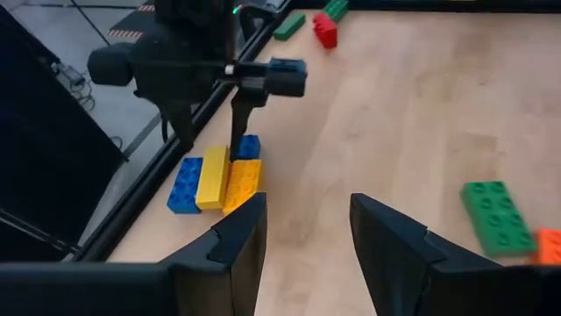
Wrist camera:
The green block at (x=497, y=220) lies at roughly 232mm from the camera.
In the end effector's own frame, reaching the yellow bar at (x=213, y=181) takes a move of 79mm to the left, 60mm down and 162mm forward.
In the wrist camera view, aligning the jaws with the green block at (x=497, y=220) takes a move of 167mm to the right and 70mm down.
